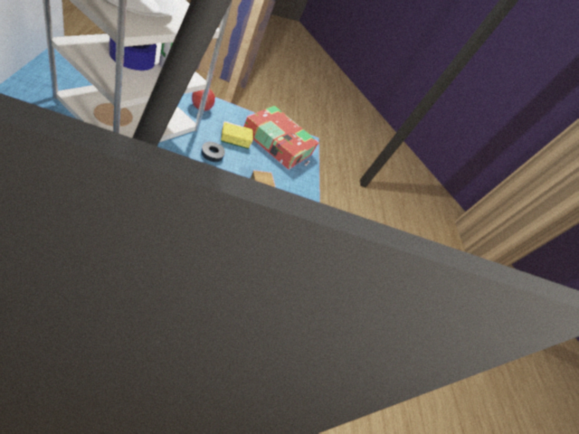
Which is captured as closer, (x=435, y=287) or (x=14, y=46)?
(x=435, y=287)

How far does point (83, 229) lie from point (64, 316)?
0.528 ft

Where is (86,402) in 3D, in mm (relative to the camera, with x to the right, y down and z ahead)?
(-356, 325, 598)

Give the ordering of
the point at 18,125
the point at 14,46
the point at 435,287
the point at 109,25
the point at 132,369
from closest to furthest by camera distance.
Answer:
1. the point at 18,125
2. the point at 435,287
3. the point at 132,369
4. the point at 109,25
5. the point at 14,46

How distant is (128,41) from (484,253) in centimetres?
260.3

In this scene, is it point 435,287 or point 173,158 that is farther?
point 435,287

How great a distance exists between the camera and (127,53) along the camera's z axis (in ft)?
2.685

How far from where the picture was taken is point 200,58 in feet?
1.539

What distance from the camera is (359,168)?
9.247ft

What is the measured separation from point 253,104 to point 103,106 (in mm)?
1962

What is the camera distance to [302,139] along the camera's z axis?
115.8 centimetres

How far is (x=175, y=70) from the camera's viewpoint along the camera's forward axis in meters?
0.472

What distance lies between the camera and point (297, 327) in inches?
13.17

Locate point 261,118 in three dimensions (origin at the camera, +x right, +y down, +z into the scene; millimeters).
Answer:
(-92, -327, 1138)

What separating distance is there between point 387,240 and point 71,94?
1008 millimetres

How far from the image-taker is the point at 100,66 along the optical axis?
810 mm

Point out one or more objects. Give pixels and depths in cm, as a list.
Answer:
- coaster [107,113]: 92.3 cm
- sponge [236,136]: 106.1 cm
- box [280,136]: 111.6 cm

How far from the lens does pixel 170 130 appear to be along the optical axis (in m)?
0.986
